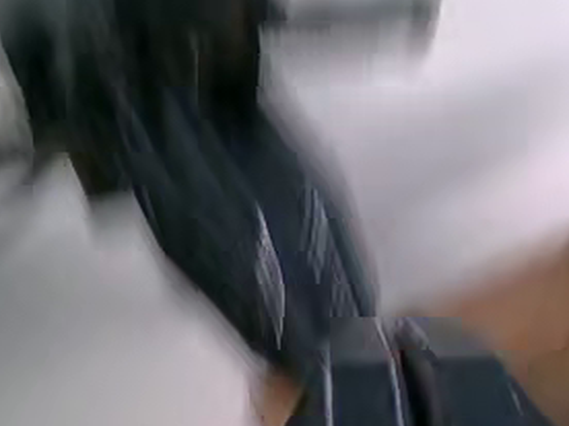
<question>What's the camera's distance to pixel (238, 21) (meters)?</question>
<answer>0.154 meters</answer>
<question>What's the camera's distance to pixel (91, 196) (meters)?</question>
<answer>0.177 meters</answer>
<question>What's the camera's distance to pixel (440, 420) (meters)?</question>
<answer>0.068 meters</answer>
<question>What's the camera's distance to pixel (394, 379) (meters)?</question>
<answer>0.073 meters</answer>
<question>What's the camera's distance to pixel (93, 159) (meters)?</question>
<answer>0.169 meters</answer>
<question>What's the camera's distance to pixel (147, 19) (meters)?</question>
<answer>0.151 meters</answer>
